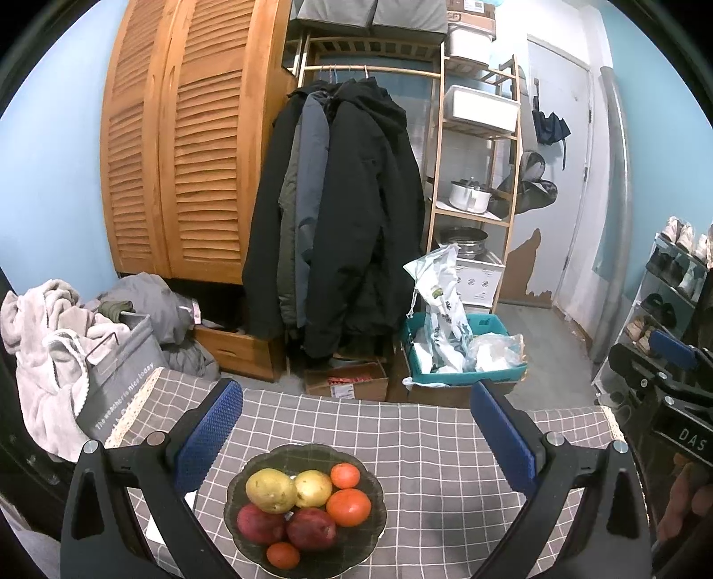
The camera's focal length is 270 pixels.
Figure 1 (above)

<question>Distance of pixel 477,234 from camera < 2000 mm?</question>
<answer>yes</answer>
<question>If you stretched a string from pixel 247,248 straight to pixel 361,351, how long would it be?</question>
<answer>around 575 mm</answer>
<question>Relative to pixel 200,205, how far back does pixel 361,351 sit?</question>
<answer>around 352 mm</answer>
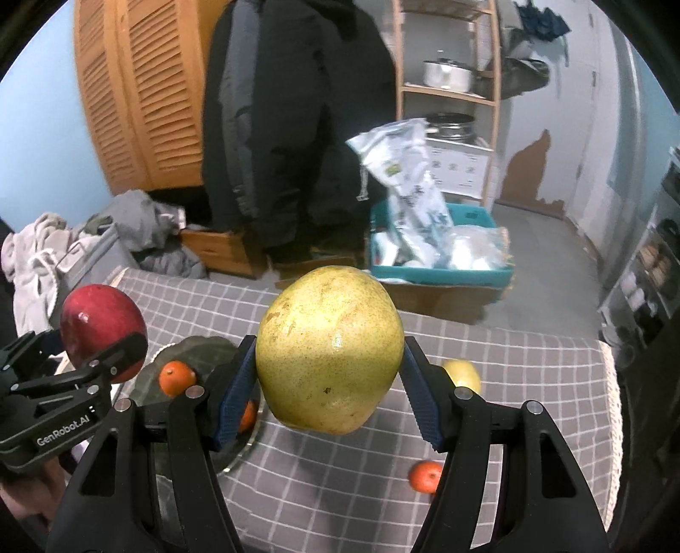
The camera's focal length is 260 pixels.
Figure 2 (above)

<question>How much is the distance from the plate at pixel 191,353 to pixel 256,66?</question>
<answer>around 598 mm</answer>
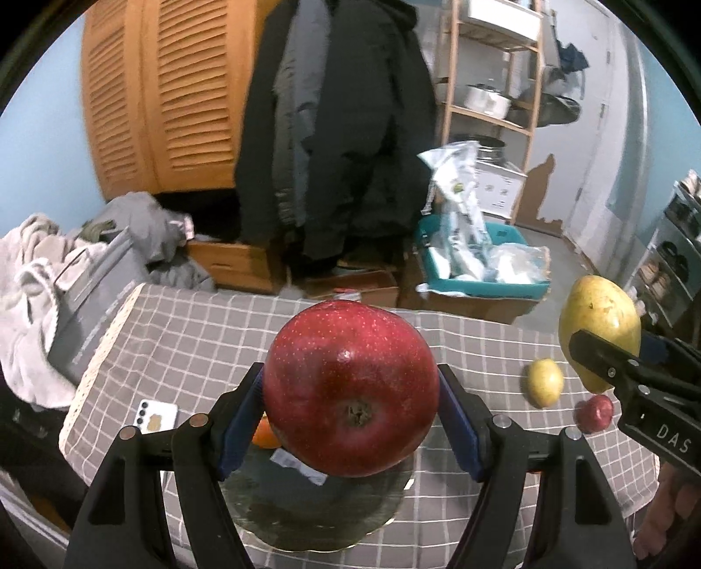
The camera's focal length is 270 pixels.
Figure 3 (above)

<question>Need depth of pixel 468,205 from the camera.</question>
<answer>around 646 mm</answer>
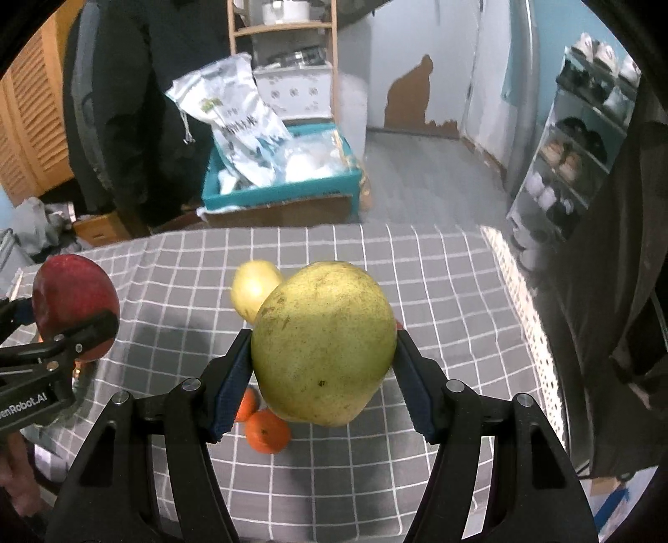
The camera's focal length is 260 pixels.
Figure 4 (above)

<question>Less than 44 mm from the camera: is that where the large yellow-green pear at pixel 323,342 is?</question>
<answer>no</answer>
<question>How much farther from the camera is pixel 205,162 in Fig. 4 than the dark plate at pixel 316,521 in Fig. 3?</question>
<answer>365 mm</answer>
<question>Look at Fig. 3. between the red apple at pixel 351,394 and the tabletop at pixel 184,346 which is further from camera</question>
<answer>the tabletop</answer>
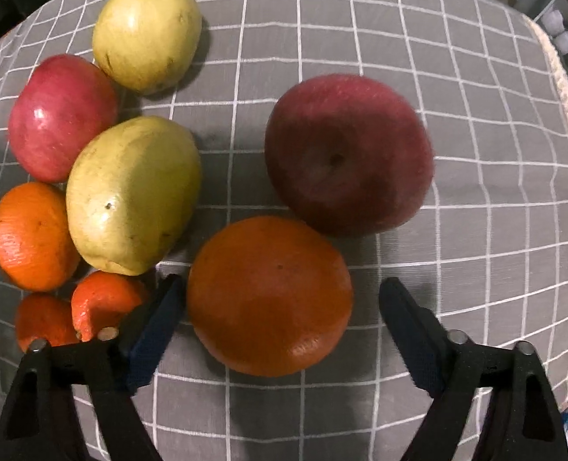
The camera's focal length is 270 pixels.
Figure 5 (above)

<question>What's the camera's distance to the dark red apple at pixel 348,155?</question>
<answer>around 92 mm</answer>
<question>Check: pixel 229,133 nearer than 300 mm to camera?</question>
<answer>yes</answer>
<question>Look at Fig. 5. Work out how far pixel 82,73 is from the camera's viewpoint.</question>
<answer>around 91 mm</answer>
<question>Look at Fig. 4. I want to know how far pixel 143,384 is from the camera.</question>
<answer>around 242 mm</answer>
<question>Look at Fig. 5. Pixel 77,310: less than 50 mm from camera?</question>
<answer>no</answer>
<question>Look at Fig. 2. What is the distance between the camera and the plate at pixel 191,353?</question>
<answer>around 369 mm</answer>
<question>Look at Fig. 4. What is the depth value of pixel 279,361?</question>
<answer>around 92 mm</answer>
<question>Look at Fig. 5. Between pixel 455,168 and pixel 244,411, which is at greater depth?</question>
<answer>pixel 455,168</answer>
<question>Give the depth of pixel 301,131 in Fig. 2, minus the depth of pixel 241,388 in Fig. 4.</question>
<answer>420 mm</answer>
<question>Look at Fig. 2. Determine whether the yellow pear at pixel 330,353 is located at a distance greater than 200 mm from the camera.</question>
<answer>no</answer>
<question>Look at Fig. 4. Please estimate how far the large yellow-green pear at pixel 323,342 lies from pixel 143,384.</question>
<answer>around 296 mm</answer>
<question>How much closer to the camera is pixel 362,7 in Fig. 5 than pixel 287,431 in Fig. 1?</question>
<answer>322 mm</answer>
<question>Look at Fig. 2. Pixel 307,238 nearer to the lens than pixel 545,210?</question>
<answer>yes</answer>
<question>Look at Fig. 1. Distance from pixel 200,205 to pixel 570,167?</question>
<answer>around 2095 mm</answer>
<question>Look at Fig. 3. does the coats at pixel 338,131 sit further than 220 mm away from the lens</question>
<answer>yes</answer>
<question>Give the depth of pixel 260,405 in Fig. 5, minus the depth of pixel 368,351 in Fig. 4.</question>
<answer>29 mm</answer>
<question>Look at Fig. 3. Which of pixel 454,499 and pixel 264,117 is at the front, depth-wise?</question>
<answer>pixel 454,499</answer>
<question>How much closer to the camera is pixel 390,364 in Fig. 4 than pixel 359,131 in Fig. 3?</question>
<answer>365 mm</answer>
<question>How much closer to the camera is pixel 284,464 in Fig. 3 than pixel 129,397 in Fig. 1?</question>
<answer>145 mm</answer>
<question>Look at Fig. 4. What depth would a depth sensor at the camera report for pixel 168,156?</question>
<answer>around 564 mm</answer>
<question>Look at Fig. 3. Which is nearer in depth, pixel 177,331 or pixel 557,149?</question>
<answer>pixel 177,331</answer>
